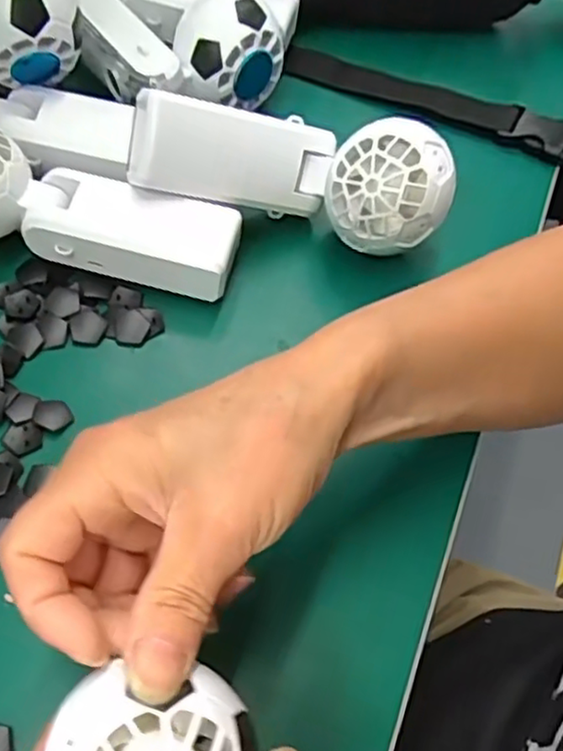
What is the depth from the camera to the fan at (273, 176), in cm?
34.5
